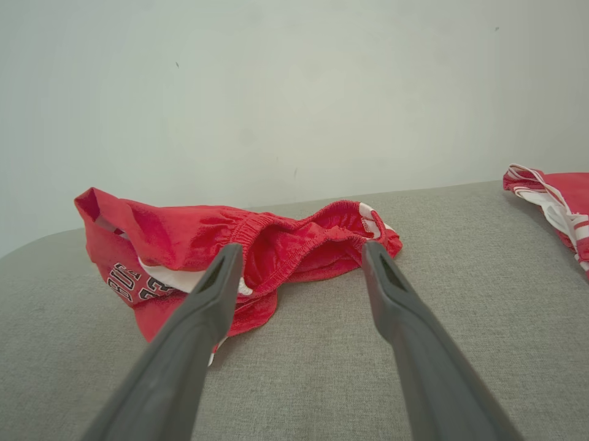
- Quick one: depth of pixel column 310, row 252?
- roughly 274 millimeters
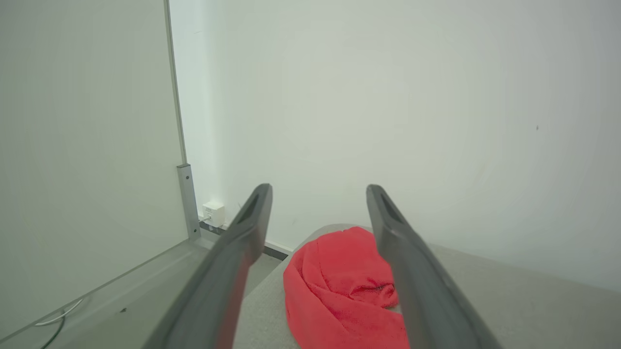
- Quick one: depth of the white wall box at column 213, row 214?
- roughly 982 millimeters
